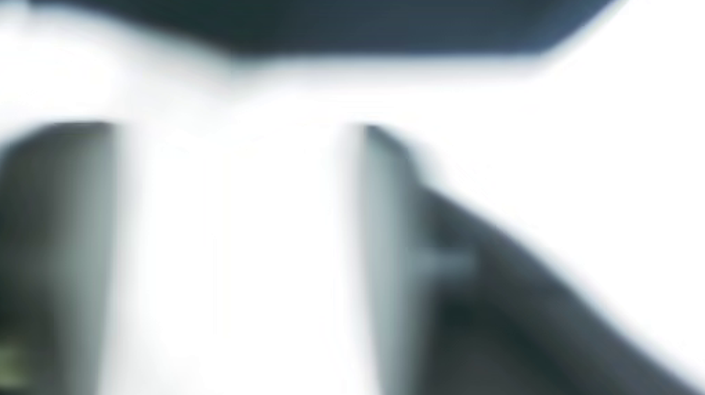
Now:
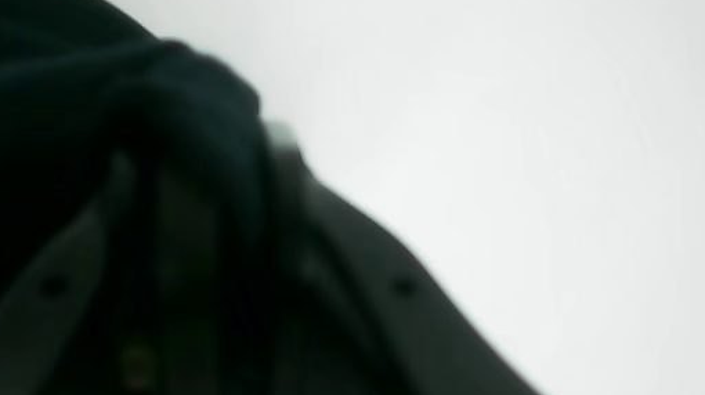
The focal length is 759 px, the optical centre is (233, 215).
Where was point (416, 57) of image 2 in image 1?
out of view
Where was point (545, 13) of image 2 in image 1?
out of view
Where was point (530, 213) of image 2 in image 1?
out of view
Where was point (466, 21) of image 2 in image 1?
out of view
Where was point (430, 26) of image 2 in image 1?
out of view
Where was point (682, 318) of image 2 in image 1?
out of view
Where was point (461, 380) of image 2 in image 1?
on the gripper
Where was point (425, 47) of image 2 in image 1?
out of view
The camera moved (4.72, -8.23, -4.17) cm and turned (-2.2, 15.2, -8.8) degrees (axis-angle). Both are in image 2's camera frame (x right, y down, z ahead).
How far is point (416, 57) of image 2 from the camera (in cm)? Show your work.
Match in image 1: out of view, so can't triangulate
Depth ~ 30.9 cm
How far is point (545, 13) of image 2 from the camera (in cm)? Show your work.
Match in image 1: out of view, so can't triangulate
Depth ~ 34.0 cm
